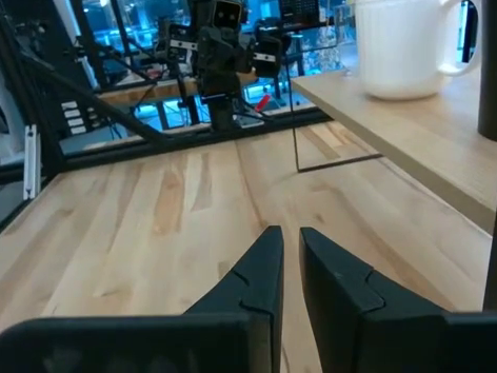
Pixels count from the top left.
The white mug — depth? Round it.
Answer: 0.26 meters
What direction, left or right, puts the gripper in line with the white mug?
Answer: right
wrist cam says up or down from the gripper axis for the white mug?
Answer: up
